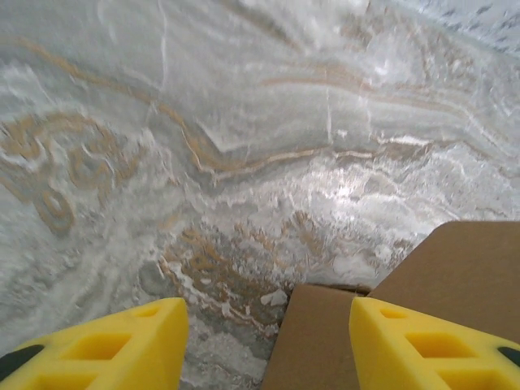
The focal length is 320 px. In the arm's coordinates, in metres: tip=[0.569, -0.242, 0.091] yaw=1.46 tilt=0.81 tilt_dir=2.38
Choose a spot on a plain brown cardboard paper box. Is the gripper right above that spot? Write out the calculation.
Plain brown cardboard paper box: pixel (459, 278)
Spot straight below the gripper: (191, 290)
Gap right in the picture ≈ 0.061 m
Gap up in the picture ≈ 0.009 m
Picture right, in the arm's axes = (cos(yaw), sin(yaw)) = (cos(1.46), sin(1.46)) = (0.111, 0.994)
Picture up, in the arm's axes = (-sin(yaw), cos(yaw)) = (-0.994, 0.111)
Move = gap right × picture right + gap up × picture up = 0.061 × (0.111, 0.994) + 0.009 × (-0.994, 0.111) = (-0.002, 0.062) m
New position = tip + move = (0.569, -0.242) + (-0.002, 0.062) = (0.567, -0.180) m
Length of the move = √((-0.002)² + 0.062²) = 0.062 m
Lined up (within 0.02 m)? 0.062 ≥ 0.02, so no
